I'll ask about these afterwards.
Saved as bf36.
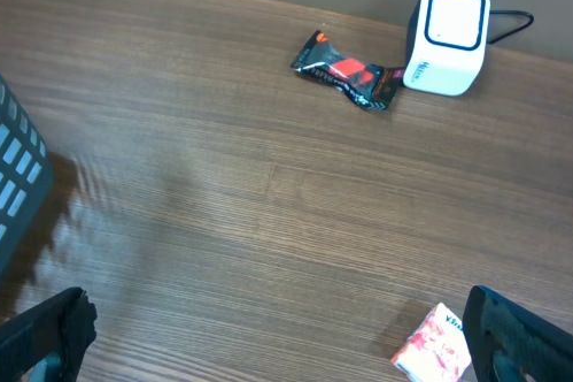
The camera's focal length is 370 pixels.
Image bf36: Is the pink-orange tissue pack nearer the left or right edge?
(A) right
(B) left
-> A
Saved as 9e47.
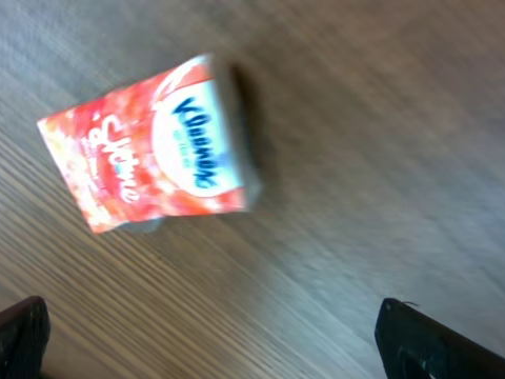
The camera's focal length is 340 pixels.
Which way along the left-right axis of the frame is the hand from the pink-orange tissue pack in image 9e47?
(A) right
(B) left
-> A
